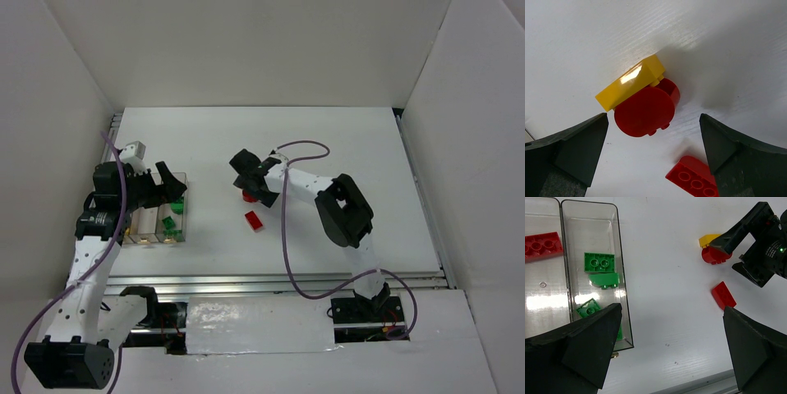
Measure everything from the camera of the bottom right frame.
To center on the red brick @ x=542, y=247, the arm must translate left.
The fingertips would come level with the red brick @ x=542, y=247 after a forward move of 0.141 meters.
